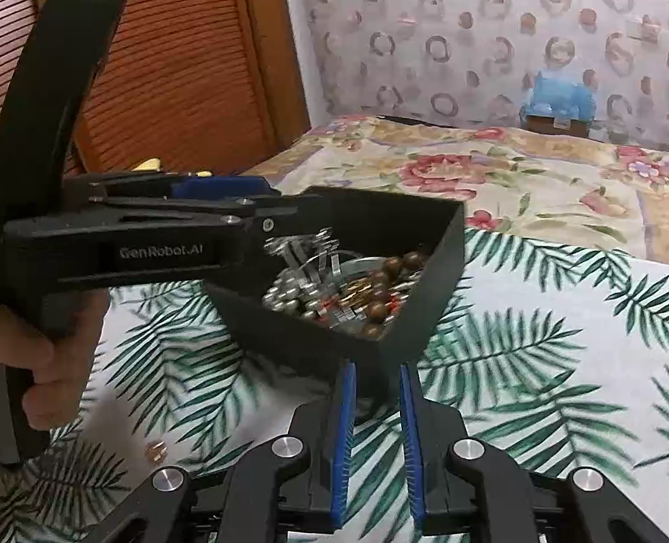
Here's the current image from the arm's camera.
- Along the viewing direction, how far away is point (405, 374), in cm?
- ~11 centimeters
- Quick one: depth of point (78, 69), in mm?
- ~92 millimeters
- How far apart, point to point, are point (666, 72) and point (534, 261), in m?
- ~1.86 meters
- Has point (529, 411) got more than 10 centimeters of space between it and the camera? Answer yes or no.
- yes
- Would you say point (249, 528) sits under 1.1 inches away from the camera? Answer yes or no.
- no
